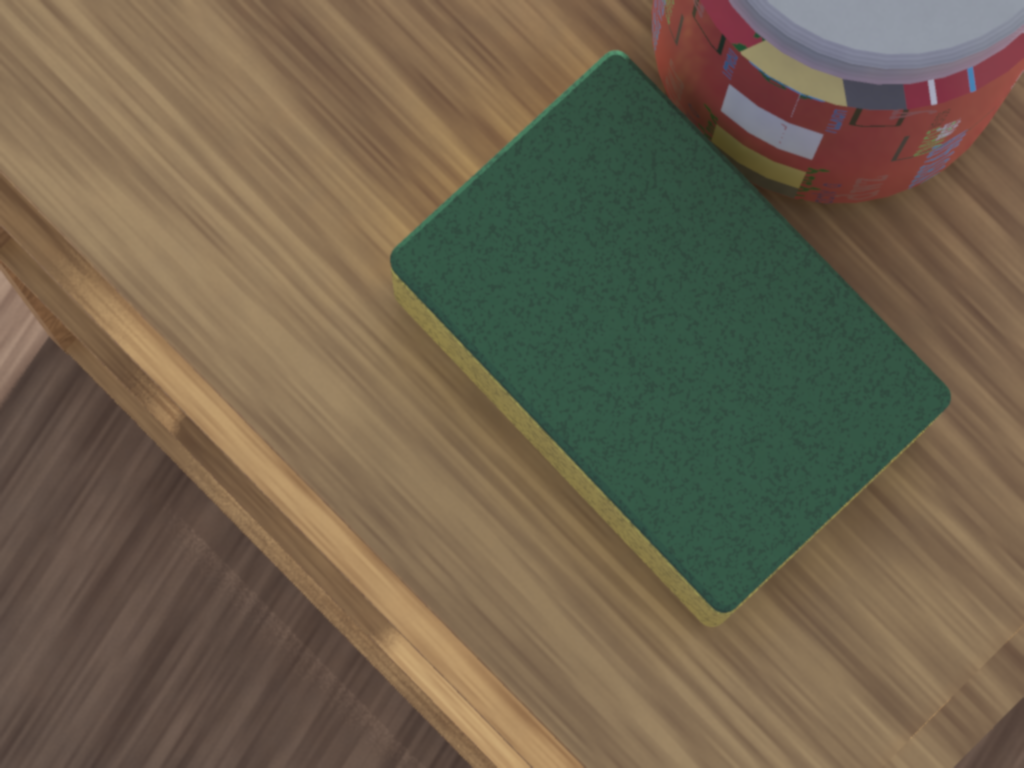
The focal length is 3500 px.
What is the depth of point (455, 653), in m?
0.847
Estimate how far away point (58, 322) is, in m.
1.184
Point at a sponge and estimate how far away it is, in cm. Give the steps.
Position in the image: (664, 337)
Edge pixels: (494, 156), (834, 515)
Size in the image = sqrt((834 - 494)**2 + (515 - 156)**2) = 494 px
Real size ~ 9.0 cm
Depth = focal length * real size / size in the image = 3500 * 9.0 / 494 = 63.8 cm
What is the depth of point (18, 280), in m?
1.094
